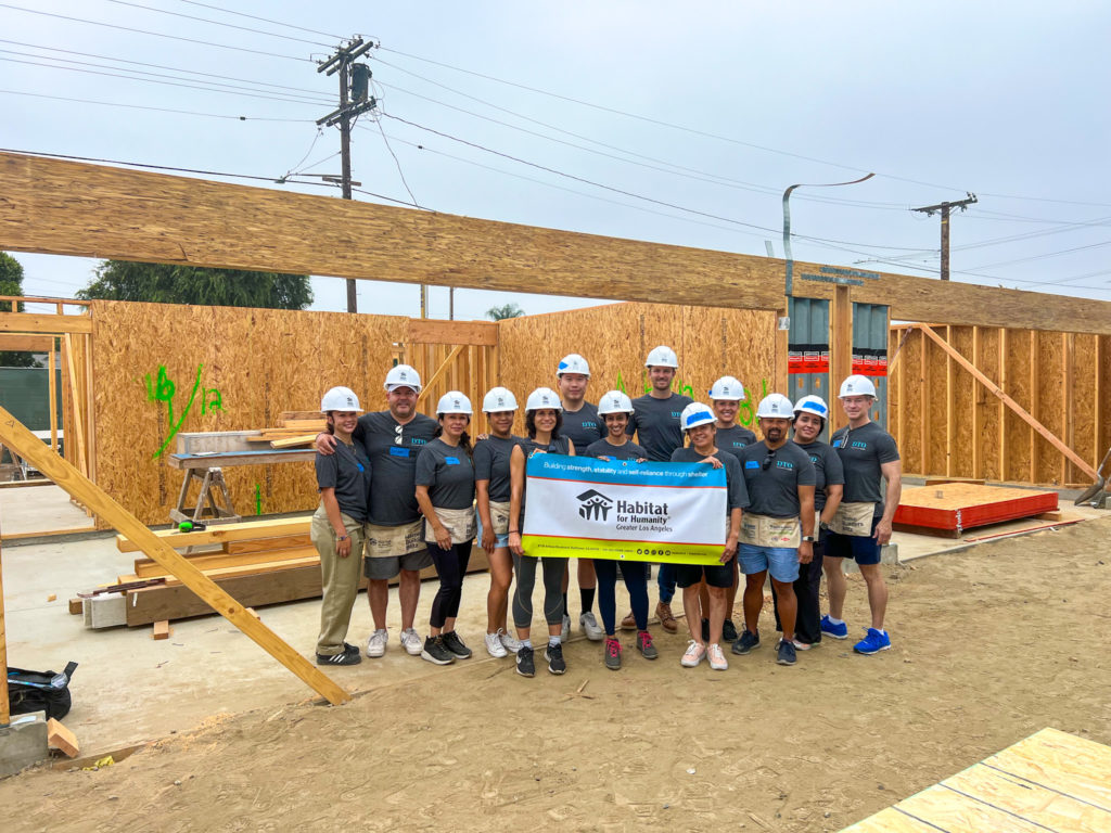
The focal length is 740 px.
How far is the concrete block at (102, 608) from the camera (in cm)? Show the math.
Edge pixels: (83, 612), (126, 612)
True size ≈ 33.5 cm
Size in pixels = 126 − 83 = 43 px
Depth = focal length × true size / size in pixels = 740 × 33.5 / 43 = 576.5 cm
